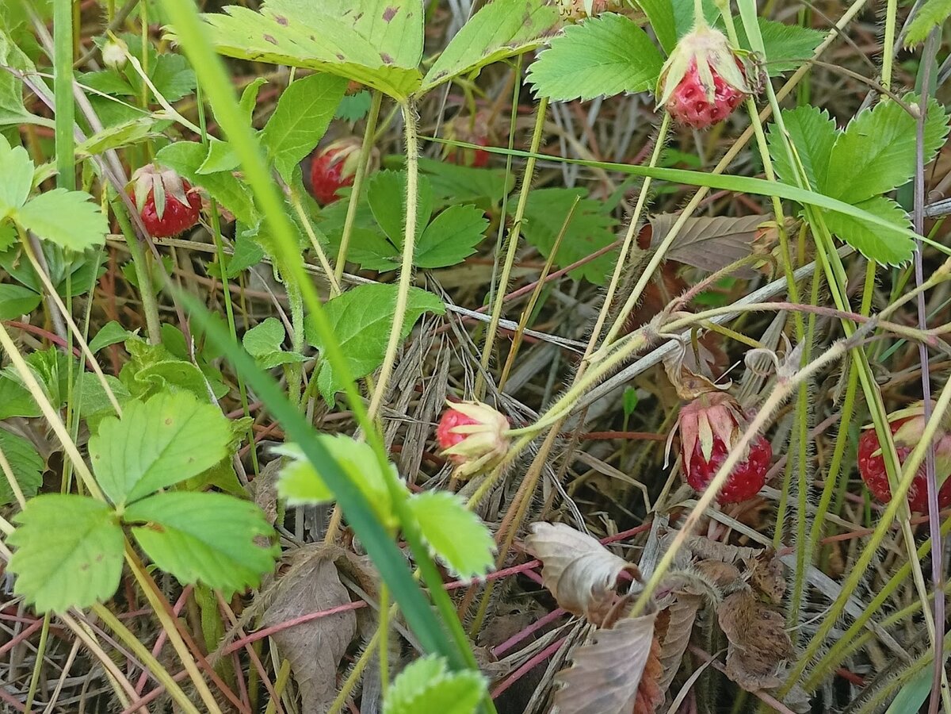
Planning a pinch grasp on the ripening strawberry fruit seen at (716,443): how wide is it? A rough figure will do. Edge to edge, the ripening strawberry fruit seen at (716,443) spans 11 mm.
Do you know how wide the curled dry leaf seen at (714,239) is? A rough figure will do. A grasp on the curled dry leaf seen at (714,239) requires a jaw opening of about 9 mm.
